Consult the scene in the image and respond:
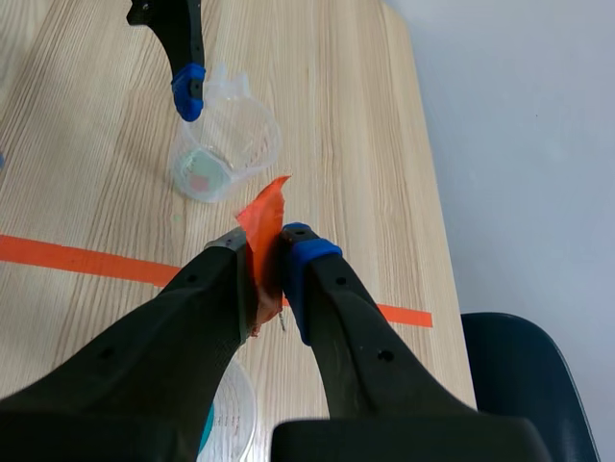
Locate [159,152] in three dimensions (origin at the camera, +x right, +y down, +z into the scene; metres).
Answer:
(-0.155, -0.077, 0.377)

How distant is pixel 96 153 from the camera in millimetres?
342

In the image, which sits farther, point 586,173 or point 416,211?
point 586,173

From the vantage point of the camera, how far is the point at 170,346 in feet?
0.23

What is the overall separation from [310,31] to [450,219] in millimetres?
681

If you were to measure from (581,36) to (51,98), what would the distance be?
2.760 feet

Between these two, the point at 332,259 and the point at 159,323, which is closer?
the point at 159,323

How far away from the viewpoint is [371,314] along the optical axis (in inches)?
3.04

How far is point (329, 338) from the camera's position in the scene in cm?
8.4

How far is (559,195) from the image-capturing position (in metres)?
0.88

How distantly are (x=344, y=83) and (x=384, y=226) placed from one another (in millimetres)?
246

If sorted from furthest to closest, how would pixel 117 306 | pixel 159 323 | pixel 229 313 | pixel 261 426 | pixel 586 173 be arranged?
1. pixel 586 173
2. pixel 261 426
3. pixel 117 306
4. pixel 229 313
5. pixel 159 323

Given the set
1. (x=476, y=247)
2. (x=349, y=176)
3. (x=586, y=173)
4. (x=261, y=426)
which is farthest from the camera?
(x=476, y=247)

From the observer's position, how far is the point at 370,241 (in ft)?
1.63

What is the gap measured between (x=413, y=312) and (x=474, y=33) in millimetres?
609

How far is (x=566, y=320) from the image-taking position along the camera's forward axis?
43.03 inches

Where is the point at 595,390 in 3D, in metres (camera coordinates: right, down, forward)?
(0.917, 0.525, 1.205)

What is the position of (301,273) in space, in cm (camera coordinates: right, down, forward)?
(-0.3, 1.2, 10.4)

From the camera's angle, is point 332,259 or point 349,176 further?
point 349,176

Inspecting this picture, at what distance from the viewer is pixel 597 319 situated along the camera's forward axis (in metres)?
1.04

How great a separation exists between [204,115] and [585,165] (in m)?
0.81

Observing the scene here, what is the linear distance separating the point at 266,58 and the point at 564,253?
2.930 ft

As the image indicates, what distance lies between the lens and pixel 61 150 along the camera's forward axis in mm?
326
